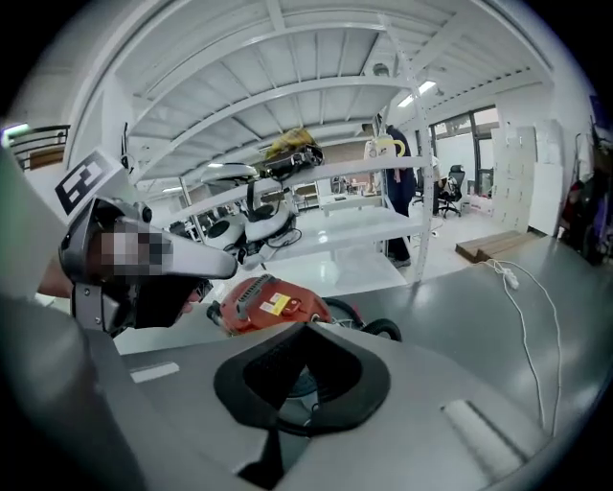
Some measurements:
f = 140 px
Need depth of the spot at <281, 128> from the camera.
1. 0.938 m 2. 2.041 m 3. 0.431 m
1.
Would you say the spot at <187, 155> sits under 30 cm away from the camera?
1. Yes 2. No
2.
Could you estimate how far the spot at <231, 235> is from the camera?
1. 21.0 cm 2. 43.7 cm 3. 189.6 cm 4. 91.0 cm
4.
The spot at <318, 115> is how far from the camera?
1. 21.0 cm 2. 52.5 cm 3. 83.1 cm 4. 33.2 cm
3.
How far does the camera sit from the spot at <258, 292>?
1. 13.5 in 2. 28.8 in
1.
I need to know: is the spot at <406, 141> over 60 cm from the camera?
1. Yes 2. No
1.
